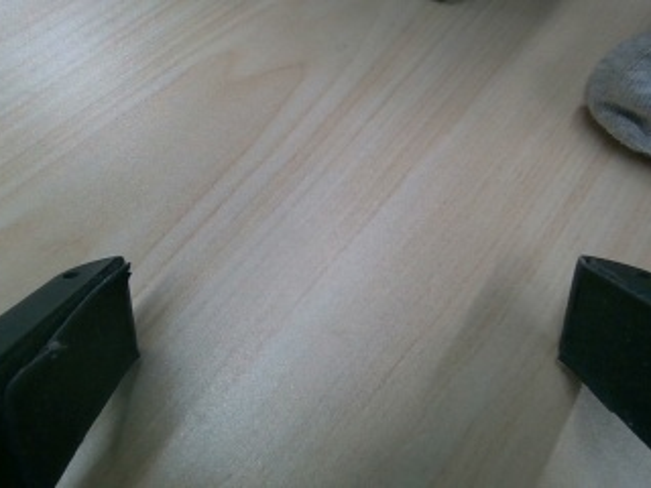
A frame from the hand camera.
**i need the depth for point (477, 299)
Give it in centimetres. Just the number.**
10.6

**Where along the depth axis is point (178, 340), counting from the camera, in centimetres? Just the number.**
9.8

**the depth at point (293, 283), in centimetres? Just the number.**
10.5

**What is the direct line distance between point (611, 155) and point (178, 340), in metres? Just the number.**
0.125

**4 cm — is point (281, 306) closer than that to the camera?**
No

